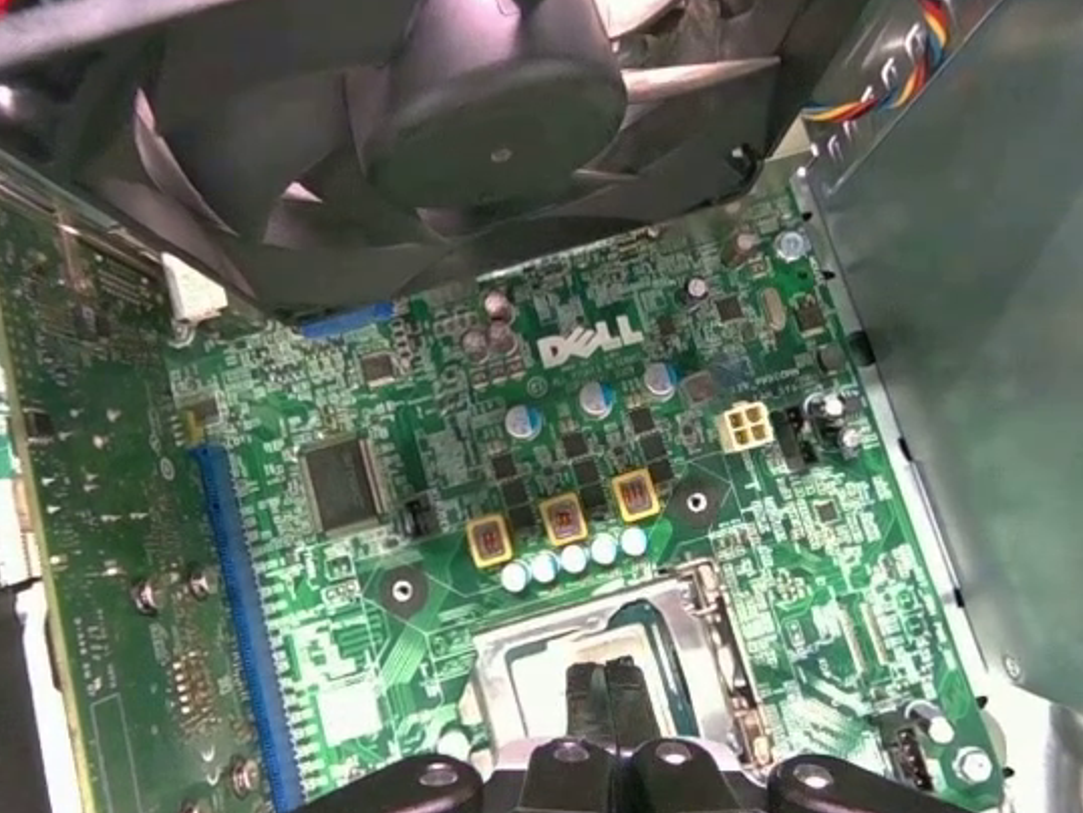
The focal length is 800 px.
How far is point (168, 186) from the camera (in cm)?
10.5
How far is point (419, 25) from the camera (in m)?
0.095
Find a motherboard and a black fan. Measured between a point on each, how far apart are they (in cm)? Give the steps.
Motherboard: at (339, 544), depth: about 19.8 cm
Black fan: at (391, 95), depth: about 9.7 cm
Offset in the image plane: about 8.5 cm
Depth offset = 19.8 - 9.7 = 10.1 cm
Total distance = sqrt(offset in the image plane^2 + depth offset^2) = sqrt(8.5^2 + 10.1^2) = 13.2 cm
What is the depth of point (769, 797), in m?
0.100
